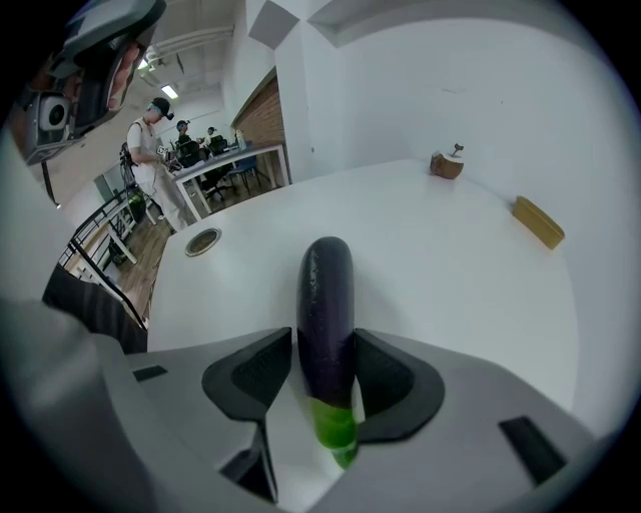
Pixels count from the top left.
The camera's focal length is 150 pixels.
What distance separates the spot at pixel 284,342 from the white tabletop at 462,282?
188 millimeters
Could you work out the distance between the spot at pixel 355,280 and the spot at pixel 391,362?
90 millimeters
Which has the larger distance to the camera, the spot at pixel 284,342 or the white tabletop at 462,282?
The white tabletop at 462,282
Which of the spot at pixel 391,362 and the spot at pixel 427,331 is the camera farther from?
The spot at pixel 427,331
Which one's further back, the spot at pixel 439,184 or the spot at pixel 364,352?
The spot at pixel 439,184
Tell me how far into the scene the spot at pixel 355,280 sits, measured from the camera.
147 millimeters
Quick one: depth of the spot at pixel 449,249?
166 millimeters
